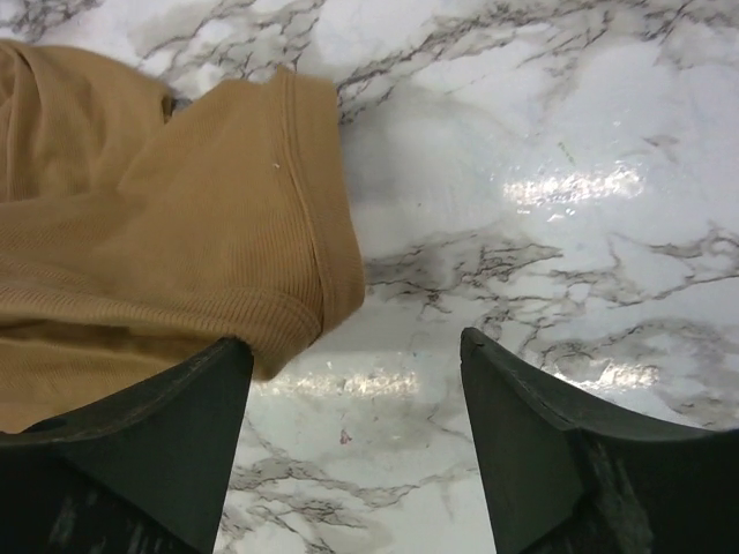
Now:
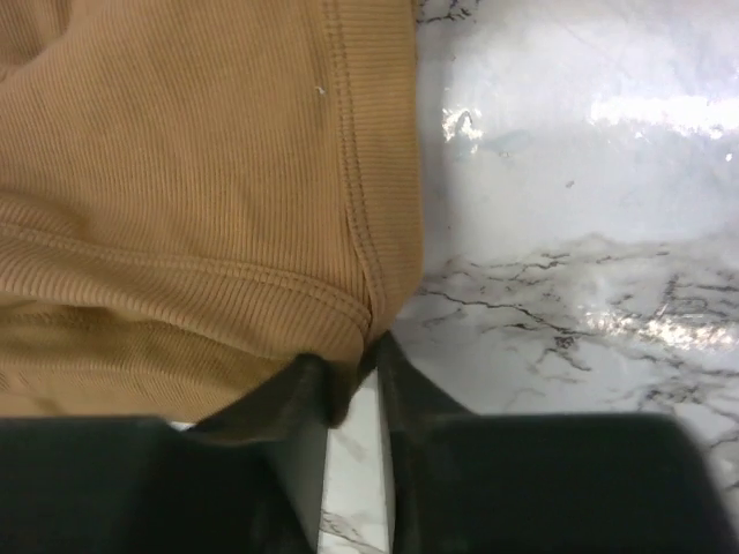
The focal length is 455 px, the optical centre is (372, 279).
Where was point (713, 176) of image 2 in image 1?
[487, 191]
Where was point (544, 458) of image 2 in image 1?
on the gripper
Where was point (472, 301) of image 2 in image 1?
[377, 282]
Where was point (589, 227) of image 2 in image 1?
[433, 227]
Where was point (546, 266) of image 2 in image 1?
[415, 253]
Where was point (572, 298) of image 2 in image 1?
[432, 270]
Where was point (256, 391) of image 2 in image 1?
on the gripper
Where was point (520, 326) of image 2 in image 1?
[407, 292]
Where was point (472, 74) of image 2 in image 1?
[358, 151]
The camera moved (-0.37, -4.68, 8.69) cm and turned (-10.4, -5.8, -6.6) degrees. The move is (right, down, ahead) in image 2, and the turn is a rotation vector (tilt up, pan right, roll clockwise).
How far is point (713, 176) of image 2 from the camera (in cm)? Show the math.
Match in image 1: (487, 191)
Lens distortion: small
Without the rotation = (487, 191) rotated by (10.4, 5.8, 6.6) degrees = (560, 115)
Disparity in x = 560 - 713 = -153 px
Pixels from centre = 560 - 372 = 188 px
Depth = (focal length * move right - pixels from centre * move ahead) / disparity = (455 * (-0.37) - 188 * 8.69) / (-153) = (-168.35 - 1633.72) / (-153) = -1802.07 / (-153) = 11.8 cm
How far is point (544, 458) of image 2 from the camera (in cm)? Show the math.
Match in image 1: it moves with the camera, so can't triangulate
Depth by eye ≈ 3.2 cm
